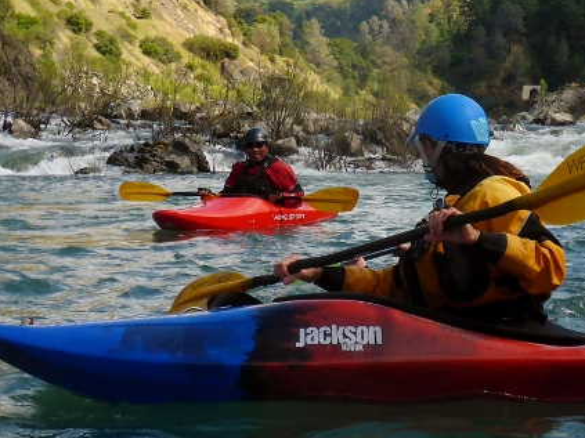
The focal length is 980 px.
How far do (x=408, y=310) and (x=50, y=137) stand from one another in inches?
735

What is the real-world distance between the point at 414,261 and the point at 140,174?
12787 mm

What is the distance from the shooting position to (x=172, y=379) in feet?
13.1

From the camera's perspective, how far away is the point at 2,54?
111ft

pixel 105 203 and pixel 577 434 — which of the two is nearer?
pixel 577 434

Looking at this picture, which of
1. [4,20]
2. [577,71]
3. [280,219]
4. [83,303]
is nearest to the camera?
[83,303]

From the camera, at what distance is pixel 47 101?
24.1 metres

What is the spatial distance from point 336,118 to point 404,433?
1943cm

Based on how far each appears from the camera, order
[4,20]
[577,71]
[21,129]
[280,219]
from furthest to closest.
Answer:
1. [577,71]
2. [4,20]
3. [21,129]
4. [280,219]

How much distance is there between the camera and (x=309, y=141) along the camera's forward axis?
22043 millimetres

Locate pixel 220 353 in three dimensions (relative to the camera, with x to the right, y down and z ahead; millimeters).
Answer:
(-273, 524, 3982)

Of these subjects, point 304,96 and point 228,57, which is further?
point 228,57

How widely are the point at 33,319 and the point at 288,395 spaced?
1.23 meters

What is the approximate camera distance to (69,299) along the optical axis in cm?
668

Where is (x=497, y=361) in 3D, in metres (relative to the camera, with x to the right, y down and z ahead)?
(0.82, 0.56, 3.86)

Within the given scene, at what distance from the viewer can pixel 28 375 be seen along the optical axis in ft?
14.9

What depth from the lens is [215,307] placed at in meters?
4.49

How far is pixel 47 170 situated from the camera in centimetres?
1737

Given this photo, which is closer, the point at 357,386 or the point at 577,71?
the point at 357,386

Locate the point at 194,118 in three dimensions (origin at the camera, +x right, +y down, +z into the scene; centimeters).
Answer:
(-215, -229, 2213)

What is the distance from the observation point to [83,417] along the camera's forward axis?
401 cm

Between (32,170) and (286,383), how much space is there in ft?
46.4

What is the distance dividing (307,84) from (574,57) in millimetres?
52653
